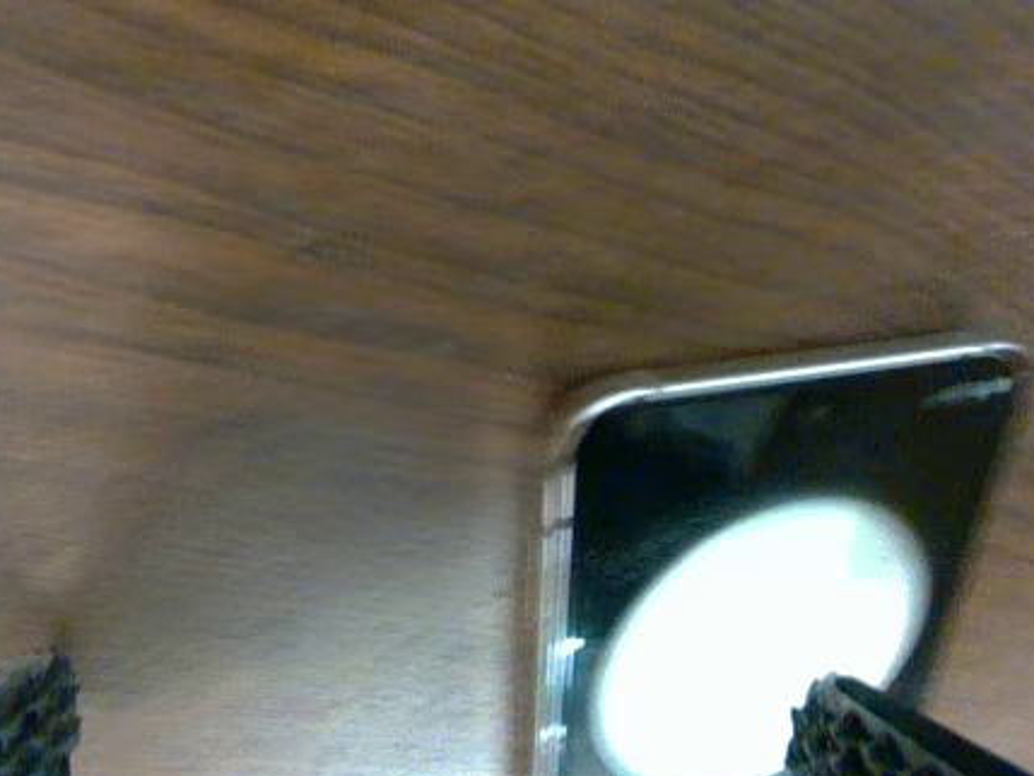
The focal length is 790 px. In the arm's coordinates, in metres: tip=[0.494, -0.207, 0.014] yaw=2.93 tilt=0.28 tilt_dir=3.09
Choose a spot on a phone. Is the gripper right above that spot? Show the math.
Phone: at (765, 490)
Spot straight below the gripper: (405, 602)
Offset right in the picture ≈ 0.049 m
Offset up in the picture ≈ 0.018 m
Picture right, in the arm's axes = (cos(yaw), sin(yaw)) = (cos(2.93), sin(2.93)) = (-0.978, 0.210)
Picture up, in the arm's axes = (-sin(yaw), cos(yaw)) = (-0.210, -0.978)
Move = offset right × picture right + offset up × picture up = 0.049 × (-0.978, 0.210) + 0.018 × (-0.210, -0.978) = (-0.052, -0.007) m
New position = tip + move = (0.494, -0.207) + (-0.052, -0.007) = (0.442, -0.214) m
Length of the move = √((-0.052)² + (-0.007)²) = 0.052 m
Lined up (within 0.02 m)? 0.052 ≥ 0.02, so no
